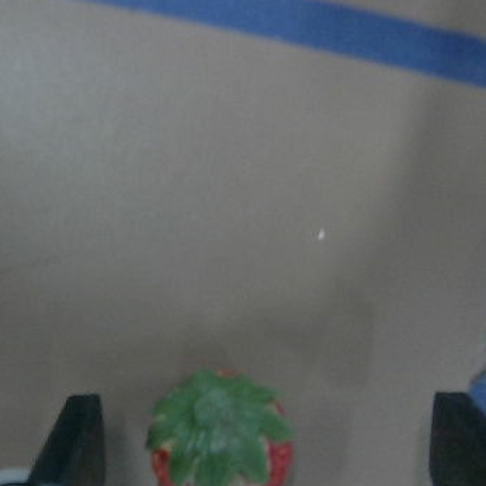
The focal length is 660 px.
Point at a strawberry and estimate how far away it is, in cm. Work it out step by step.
Location: (218, 441)
Edges: (148, 445), (291, 445)
Apparent size = 291 - 148 = 143 px
Physical size ≈ 3.0 cm
Distance = focal length * physical size / apparent size = 660 * 3.0 / 143 = 13.8 cm
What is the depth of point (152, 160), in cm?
14.3
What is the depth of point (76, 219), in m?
0.147
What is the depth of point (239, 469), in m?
0.133
